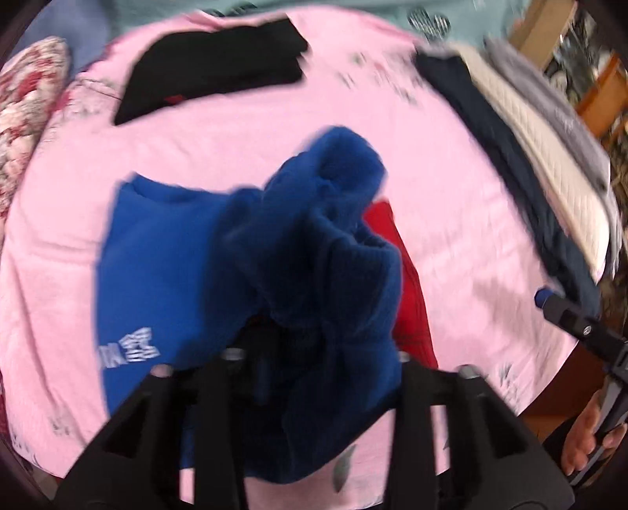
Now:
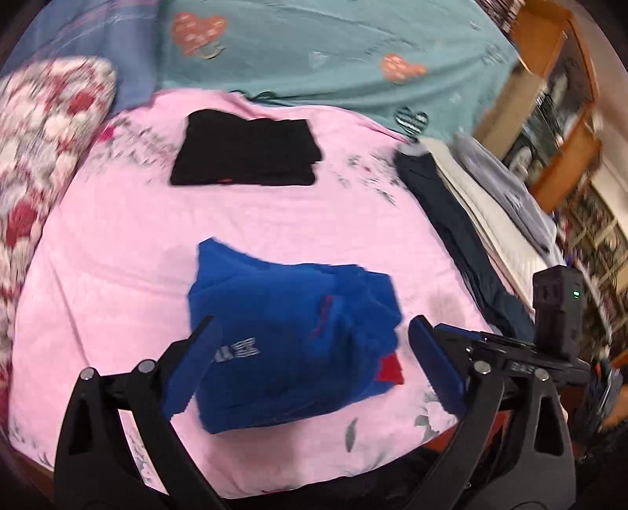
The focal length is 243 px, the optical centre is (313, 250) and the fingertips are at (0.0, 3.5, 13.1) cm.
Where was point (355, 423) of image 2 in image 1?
[350, 454]
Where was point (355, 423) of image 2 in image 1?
[350, 453]
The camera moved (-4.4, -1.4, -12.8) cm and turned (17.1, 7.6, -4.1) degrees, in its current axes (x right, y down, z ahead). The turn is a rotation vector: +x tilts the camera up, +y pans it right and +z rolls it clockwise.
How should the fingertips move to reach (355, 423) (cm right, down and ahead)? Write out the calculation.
Same point in image 1: (350, 454)
Lens distortion: too large to triangulate
Estimated depth ≈ 20.5 cm
Right of the camera ≈ 4.4 cm
Down from the camera ≈ 18.4 cm
From the fingertips = (right, down, depth) − fingertips = (4.4, 18.4, 20.5) − (0.0, 3.5, 13.1) = (4.4, 14.9, 7.4) cm
Between the fingers? no
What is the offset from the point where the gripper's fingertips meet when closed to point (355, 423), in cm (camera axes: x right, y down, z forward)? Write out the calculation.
Same point in image 1: (350, 453)
Lens distortion: too large to triangulate
Estimated depth ≈ 20.5 cm
Right of the camera ≈ 4.3 cm
Down from the camera ≈ 18.3 cm
From the fingertips = (right, down, depth) − fingertips = (4.3, 18.3, 20.5) − (0.0, 3.5, 13.1) = (4.3, 14.8, 7.4) cm
Between the fingers? no
